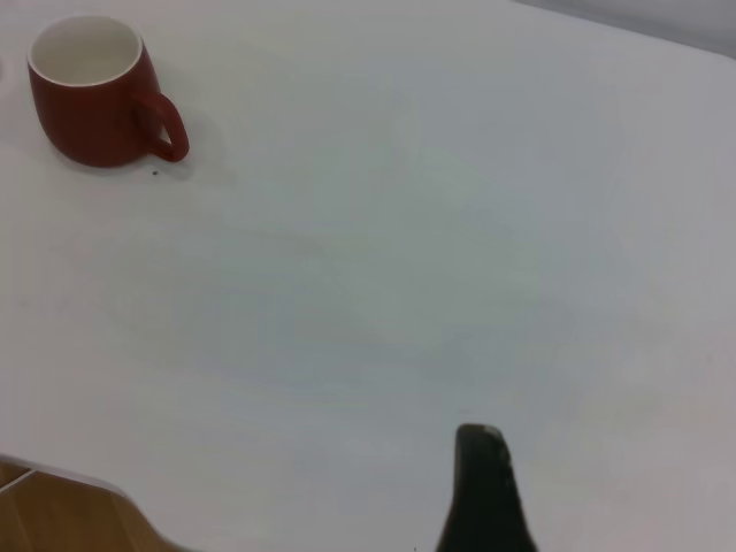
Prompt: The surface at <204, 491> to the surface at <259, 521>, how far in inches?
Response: About 1.6 in.

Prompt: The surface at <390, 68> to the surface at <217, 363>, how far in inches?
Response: About 13.1 in.

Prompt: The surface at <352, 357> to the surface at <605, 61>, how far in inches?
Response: About 16.0 in.

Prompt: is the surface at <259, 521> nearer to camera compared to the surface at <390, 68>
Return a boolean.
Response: True

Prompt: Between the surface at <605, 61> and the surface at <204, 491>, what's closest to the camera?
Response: The surface at <204, 491>.

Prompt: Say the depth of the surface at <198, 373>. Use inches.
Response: About 19.2 in.

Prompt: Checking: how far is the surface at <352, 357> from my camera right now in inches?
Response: About 19.8 in.

